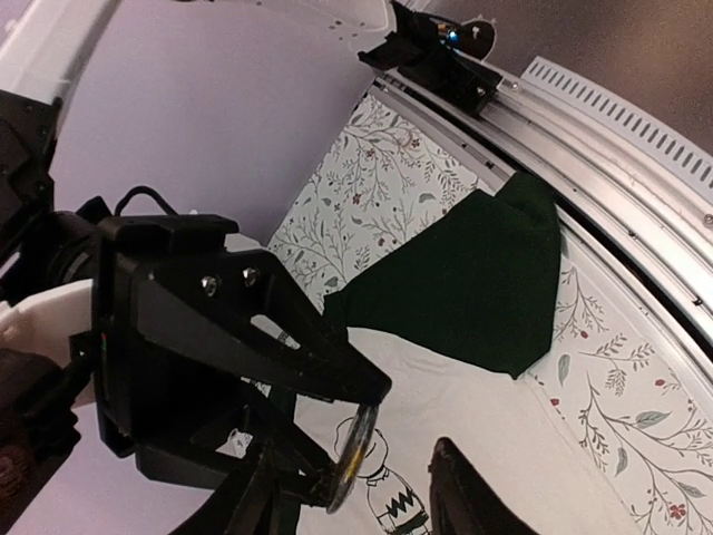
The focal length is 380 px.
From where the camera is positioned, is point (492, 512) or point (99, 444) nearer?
point (492, 512)

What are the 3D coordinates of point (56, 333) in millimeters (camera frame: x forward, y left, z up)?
(100, 100, -24)

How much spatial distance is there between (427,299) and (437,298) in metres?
0.014

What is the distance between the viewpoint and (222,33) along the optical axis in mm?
518

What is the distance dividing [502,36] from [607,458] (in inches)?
20.35

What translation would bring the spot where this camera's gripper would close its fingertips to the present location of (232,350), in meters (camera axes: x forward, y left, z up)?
(0.007, 0.034, 0.028)

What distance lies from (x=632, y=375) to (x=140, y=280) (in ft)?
1.179

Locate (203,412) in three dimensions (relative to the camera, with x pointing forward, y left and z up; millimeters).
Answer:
(139, 61, -62)

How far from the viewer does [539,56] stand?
0.386m

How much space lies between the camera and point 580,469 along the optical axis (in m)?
0.270

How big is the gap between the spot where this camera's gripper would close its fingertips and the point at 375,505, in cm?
42.6

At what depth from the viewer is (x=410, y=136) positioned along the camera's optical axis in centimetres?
53.0

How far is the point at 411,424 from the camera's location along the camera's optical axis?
42.2 centimetres

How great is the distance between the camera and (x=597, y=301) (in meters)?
0.301

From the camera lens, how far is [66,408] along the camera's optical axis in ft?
0.269

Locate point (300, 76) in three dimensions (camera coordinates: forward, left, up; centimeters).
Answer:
(62.5, 9.6, 33.4)

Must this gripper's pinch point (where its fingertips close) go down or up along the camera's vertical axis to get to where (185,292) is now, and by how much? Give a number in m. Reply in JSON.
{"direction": "up", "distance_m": 0.044}

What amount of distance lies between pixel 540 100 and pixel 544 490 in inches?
16.48

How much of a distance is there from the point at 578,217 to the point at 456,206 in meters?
0.147

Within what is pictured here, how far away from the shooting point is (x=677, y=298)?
0.244m

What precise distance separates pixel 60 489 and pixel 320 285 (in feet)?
1.923

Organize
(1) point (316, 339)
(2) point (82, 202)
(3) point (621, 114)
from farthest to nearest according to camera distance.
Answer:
(2) point (82, 202) > (3) point (621, 114) > (1) point (316, 339)

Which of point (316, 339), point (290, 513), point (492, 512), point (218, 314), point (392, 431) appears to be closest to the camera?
point (492, 512)

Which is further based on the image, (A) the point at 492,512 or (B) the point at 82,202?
(B) the point at 82,202

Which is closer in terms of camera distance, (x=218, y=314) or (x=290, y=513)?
(x=218, y=314)

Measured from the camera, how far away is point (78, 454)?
0.494 metres

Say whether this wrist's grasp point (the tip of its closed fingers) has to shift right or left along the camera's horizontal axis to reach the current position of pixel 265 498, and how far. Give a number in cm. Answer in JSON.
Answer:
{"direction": "left", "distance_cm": 2.2}
